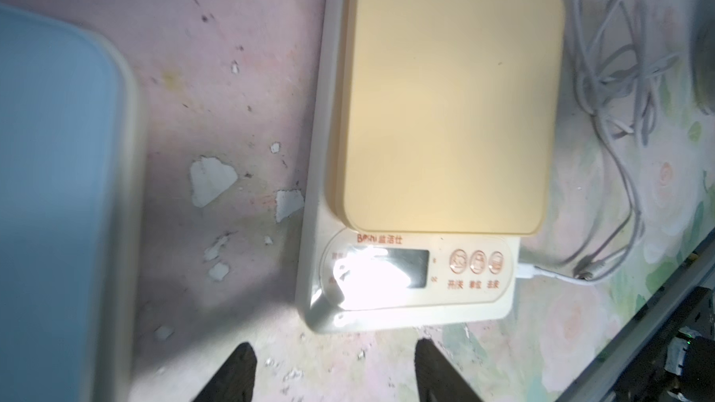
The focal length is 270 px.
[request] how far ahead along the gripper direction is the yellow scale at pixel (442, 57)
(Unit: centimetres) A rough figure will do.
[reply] 6
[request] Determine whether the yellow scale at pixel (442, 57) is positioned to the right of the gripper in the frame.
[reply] yep
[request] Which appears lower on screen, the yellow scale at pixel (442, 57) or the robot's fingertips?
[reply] the robot's fingertips
